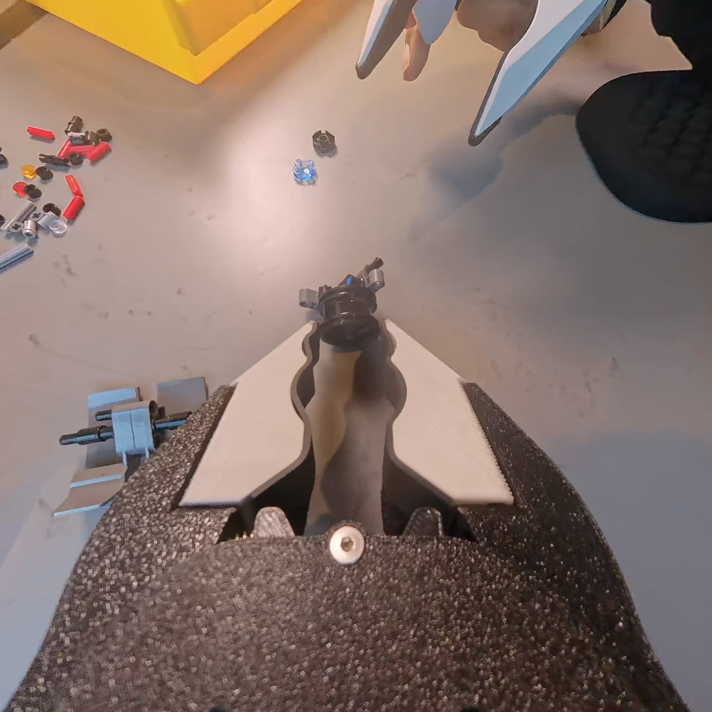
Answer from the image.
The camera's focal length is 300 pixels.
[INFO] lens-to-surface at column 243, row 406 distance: 8.6 cm.
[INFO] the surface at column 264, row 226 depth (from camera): 18.9 cm.
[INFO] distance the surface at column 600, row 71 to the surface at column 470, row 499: 37.6 cm.
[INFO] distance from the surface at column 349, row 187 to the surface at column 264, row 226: 6.3 cm.
